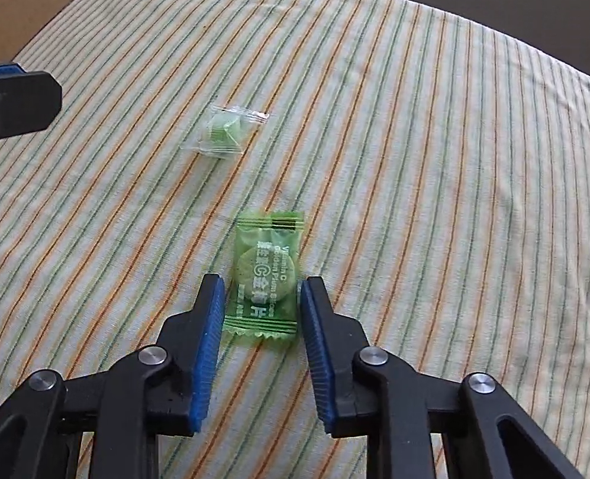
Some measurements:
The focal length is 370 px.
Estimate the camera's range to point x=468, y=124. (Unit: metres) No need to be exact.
Approximately 0.16 m.
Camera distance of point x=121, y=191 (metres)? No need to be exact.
Approximately 0.14 m.
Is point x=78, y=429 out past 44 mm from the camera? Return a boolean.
True
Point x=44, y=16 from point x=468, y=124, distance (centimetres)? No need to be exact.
Approximately 29 cm.
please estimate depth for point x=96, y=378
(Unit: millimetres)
Approximately 74 mm.
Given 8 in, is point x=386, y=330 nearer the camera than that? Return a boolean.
True
